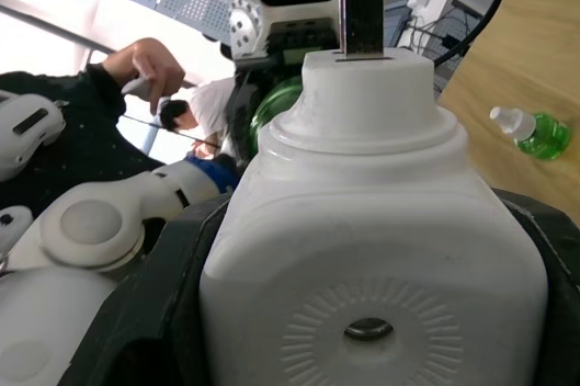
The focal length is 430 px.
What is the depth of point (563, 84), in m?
0.49
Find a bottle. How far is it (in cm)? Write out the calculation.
Pixel: (539, 134)
Endpoints: (518, 148), (536, 113)
Size in pixels = √((536 - 518)² + (148 - 113)²) = 39 px
Real size ≈ 4.3 cm
Distance = focal length · real size / size in pixels = 430 · 4.3 / 39 = 47.4 cm
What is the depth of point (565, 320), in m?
0.06
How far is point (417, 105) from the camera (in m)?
0.07
